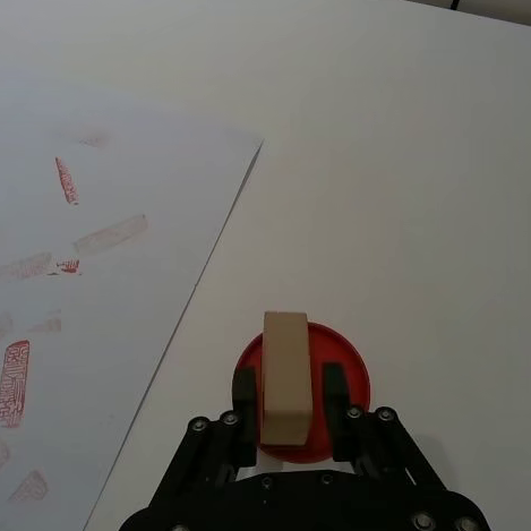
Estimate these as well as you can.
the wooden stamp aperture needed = 0.7 inches
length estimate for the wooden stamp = 2.0 inches
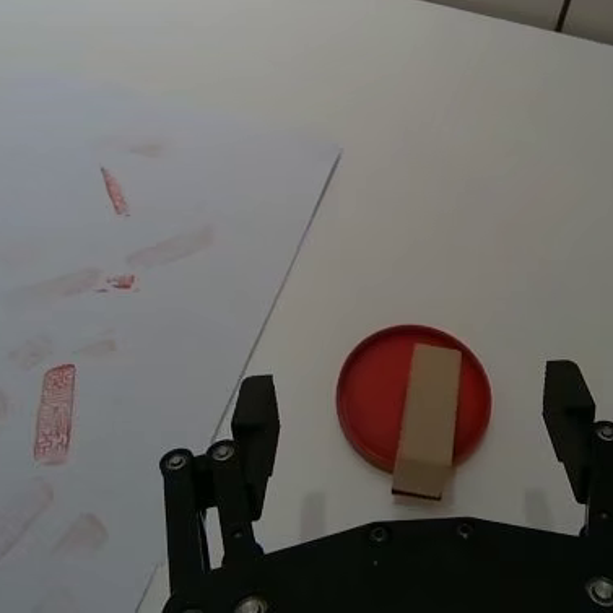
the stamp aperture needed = 0.7 inches
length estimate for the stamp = 2.1 inches
